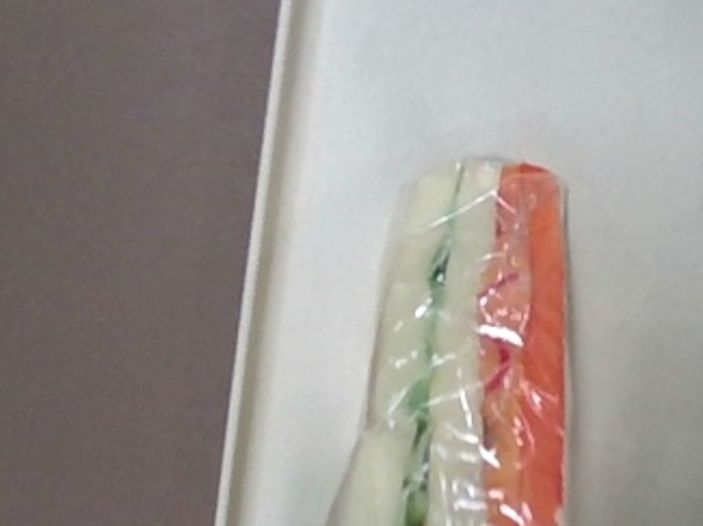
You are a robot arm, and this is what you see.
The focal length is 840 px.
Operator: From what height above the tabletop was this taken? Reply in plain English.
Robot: The camera is at 25.6 cm.
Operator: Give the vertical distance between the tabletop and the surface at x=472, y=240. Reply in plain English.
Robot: It's 3.1 cm up.
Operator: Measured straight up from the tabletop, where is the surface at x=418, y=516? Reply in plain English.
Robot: Its height is 6.2 cm.
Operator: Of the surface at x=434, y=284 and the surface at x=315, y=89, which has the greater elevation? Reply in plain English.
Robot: The surface at x=434, y=284 is higher.
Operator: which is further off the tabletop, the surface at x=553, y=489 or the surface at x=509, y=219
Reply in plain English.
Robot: It's the surface at x=553, y=489.
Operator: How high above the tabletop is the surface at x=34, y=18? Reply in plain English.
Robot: It's 0.0 cm up.
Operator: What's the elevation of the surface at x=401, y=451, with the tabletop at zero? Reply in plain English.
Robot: It's 5.6 cm up.
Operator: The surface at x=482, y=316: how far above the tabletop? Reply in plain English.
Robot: It's 4.3 cm up.
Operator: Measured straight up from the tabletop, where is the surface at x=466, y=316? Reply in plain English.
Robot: It's 4.2 cm up.
